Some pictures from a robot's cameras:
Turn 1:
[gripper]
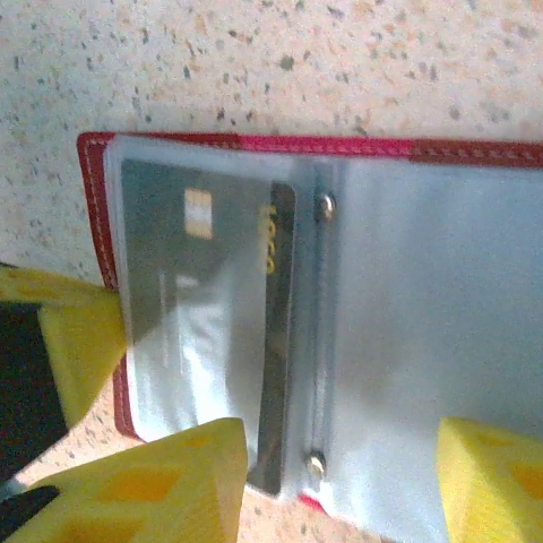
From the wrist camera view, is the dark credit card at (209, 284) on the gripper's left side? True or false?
True.
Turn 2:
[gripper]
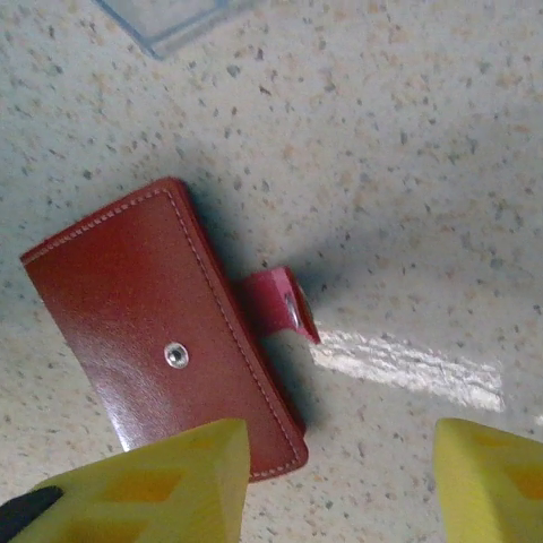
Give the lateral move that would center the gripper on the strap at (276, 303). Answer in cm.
2.0 centimeters to the left.
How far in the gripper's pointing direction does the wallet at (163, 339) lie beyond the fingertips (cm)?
About 5.5 centimeters.
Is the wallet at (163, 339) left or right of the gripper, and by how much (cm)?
5.9 centimeters to the left.
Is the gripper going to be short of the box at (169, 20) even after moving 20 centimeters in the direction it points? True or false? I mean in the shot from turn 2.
False.
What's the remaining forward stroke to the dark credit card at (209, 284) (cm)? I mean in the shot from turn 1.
About 3.2 centimeters.
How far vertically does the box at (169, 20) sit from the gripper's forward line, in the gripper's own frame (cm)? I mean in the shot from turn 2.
8.3 centimeters up.
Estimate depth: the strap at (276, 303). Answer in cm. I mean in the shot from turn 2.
About 14.4 centimeters.
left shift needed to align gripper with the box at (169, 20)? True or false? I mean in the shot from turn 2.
True.
